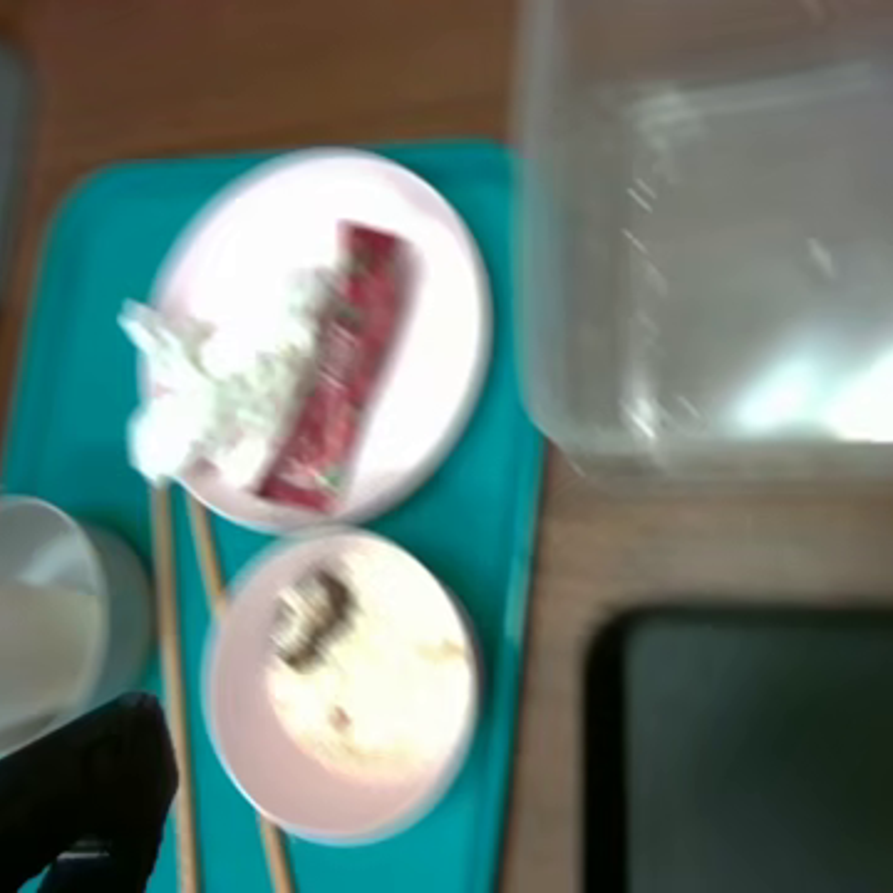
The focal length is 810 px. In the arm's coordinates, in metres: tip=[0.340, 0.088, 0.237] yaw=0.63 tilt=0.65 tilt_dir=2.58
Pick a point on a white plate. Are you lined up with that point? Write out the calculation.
White plate: pixel (264, 234)
Spot straight below the gripper: (712, 626)
Gap right in the image: about -0.221 m
Gap up in the image: about 0.193 m
Image right, in the arm's axes = (cos(yaw), sin(yaw)) = (cos(0.63), sin(0.63)) = (0.808, 0.589)
Image up, in the arm's axes = (-sin(yaw), cos(yaw)) = (-0.589, 0.808)
Move = gap right * image right + gap up * image up = -0.221 * (0.808, 0.589) + 0.193 * (-0.589, 0.808) = (-0.292, 0.026) m
New position = tip + move = (0.340, 0.088) + (-0.292, 0.026) = (0.048, 0.114) m
Distance to move = sqrt((-0.292)^2 + 0.026^2) = 0.293 m
Lined up (within 0.02 m)? 0.293 >= 0.02, so no
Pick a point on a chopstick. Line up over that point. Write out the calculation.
Chopstick: pixel (274, 852)
Spot straight below the gripper: (712, 626)
Gap right in the image: about -0.199 m
Gap up in the image: about -0.105 m
Image right, in the arm's axes = (cos(yaw), sin(yaw)) = (cos(0.63), sin(0.63)) = (0.808, 0.589)
Image up, in the arm's axes = (-sin(yaw), cos(yaw)) = (-0.589, 0.808)
Move = gap right * image right + gap up * image up = -0.199 * (0.808, 0.589) + (-0.105) * (-0.589, 0.808) = (-0.099, -0.202) m
New position = tip + move = (0.340, 0.088) + (-0.099, -0.202) = (0.241, -0.114) m
Distance to move = sqrt((-0.099)^2 + (-0.202)^2) = 0.225 m
Lined up before the move (within 0.02 m)? 0.225 >= 0.02, so no
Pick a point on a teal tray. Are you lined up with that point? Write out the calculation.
Teal tray: pixel (467, 519)
Spot straight below the gripper: (712, 626)
Gap right in the image: about -0.108 m
Gap up in the image: about 0.045 m
Image right, in the arm's axes = (cos(yaw), sin(yaw)) = (cos(0.63), sin(0.63)) = (0.808, 0.589)
Image up, in the arm's axes = (-sin(yaw), cos(yaw)) = (-0.589, 0.808)
Move = gap right * image right + gap up * image up = -0.108 * (0.808, 0.589) + 0.045 * (-0.589, 0.808) = (-0.114, -0.027) m
New position = tip + move = (0.340, 0.088) + (-0.114, -0.027) = (0.226, 0.061) m
Distance to move = sqrt((-0.114)^2 + (-0.027)^2) = 0.117 m
Lined up (within 0.02 m)? 0.117 >= 0.02, so no
